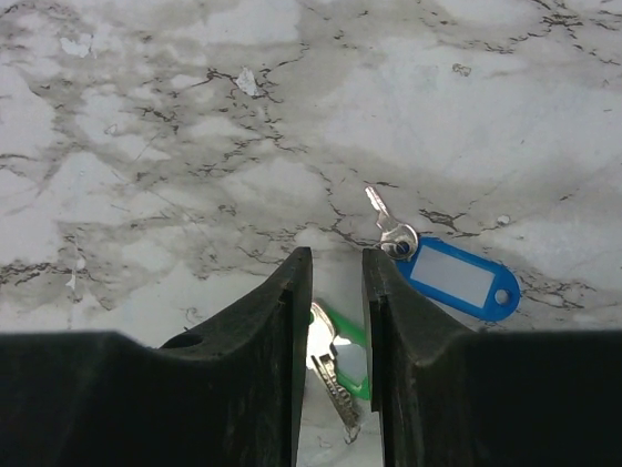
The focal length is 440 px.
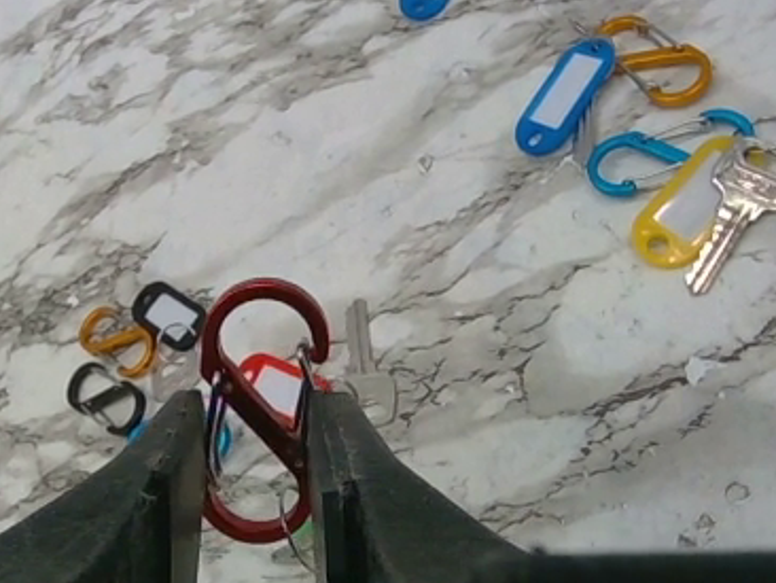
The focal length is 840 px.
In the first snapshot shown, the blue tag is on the right.
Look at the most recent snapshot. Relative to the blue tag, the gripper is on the left.
